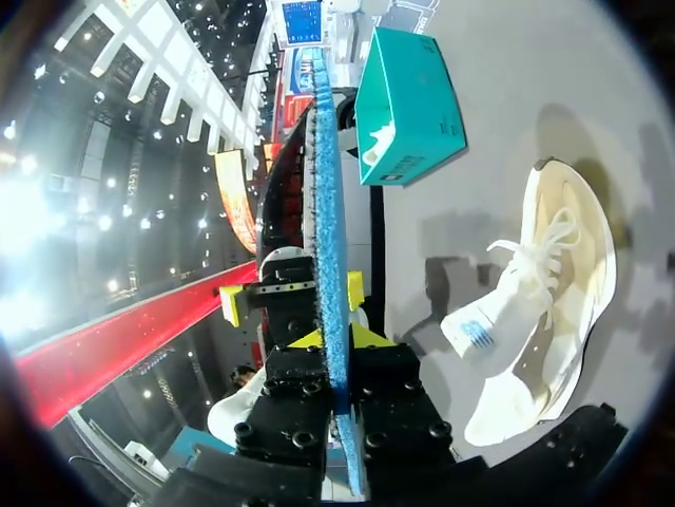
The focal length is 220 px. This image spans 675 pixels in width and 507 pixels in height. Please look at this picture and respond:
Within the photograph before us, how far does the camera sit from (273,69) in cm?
568.0

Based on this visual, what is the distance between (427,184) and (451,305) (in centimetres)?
29.1

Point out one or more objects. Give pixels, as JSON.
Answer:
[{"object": "insole", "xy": [326, 231]}, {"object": "shoe", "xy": [538, 306]}]

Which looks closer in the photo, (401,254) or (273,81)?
(401,254)

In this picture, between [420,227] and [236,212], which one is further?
[236,212]

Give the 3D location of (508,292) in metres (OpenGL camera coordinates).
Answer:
(0.128, -0.037, -0.133)

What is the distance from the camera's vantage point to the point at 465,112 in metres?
0.30

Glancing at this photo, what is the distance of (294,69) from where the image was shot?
5.40 meters

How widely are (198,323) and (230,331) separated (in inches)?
39.45

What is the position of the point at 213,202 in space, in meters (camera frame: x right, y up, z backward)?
(-3.834, 1.219, -5.827)

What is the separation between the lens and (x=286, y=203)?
8.928 ft

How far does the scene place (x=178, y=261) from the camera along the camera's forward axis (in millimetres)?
4669

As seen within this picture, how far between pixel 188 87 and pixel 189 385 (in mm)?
8321

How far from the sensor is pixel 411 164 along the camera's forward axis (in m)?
0.45

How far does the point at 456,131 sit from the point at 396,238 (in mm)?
516

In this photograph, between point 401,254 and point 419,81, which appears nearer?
point 419,81

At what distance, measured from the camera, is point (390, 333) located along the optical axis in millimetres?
861

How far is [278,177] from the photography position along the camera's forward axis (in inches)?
102.75
